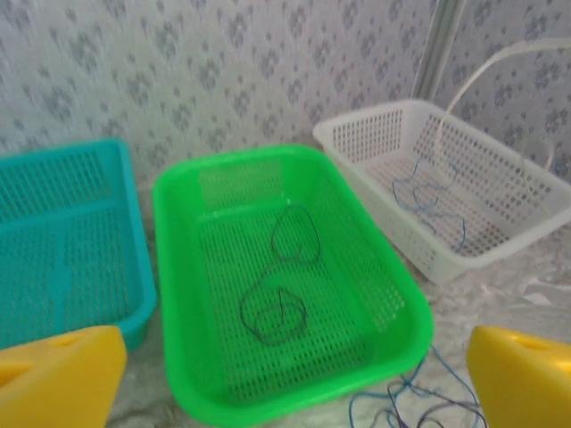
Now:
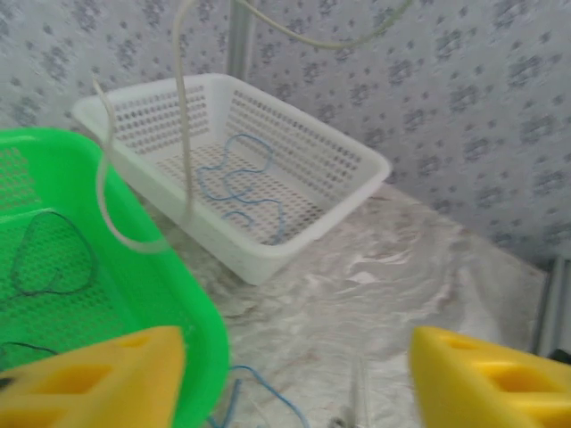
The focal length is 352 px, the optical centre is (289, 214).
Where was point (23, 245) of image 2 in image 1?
[274, 224]
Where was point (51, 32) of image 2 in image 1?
[297, 69]
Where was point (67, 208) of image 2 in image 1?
[298, 201]
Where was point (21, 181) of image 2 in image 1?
[276, 180]
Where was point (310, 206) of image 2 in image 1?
[488, 225]
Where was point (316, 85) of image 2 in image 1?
[506, 107]
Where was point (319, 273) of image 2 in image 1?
[493, 285]
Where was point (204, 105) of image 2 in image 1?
[400, 126]
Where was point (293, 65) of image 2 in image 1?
[485, 87]
